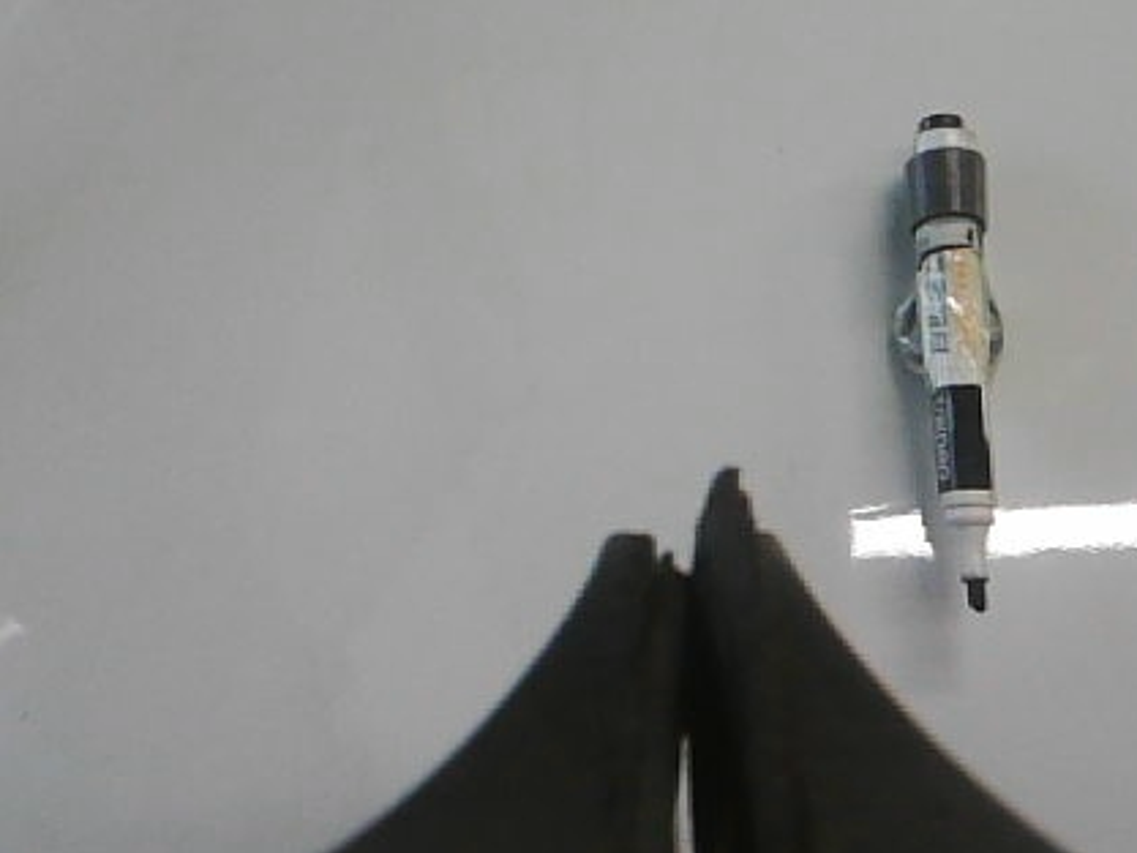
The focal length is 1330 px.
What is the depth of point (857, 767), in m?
0.081
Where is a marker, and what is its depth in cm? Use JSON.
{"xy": [947, 167], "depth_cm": 37.1}
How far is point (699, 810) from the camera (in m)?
0.107
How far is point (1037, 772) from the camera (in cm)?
35.7
